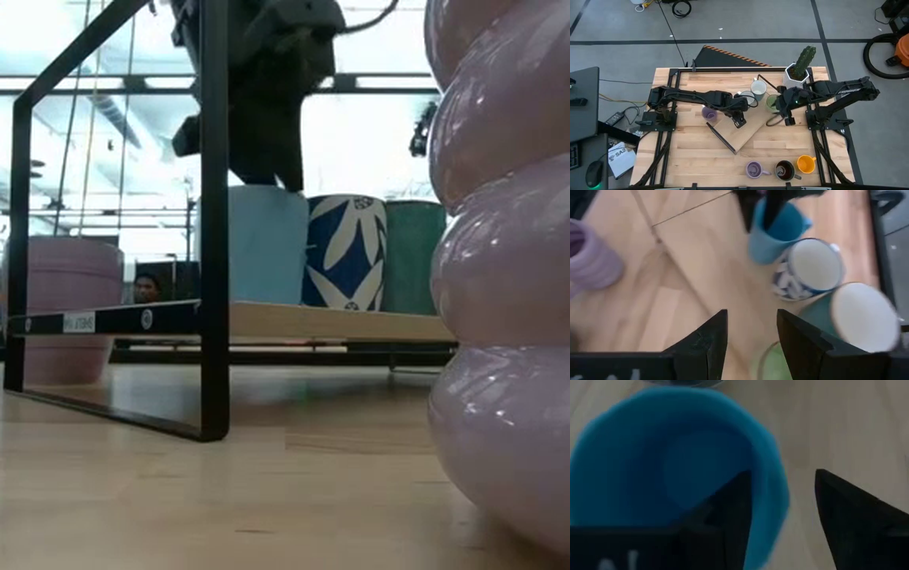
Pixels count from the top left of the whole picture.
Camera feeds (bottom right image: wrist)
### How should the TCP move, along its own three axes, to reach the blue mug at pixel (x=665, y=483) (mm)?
75 left, 26 down and 43 forward

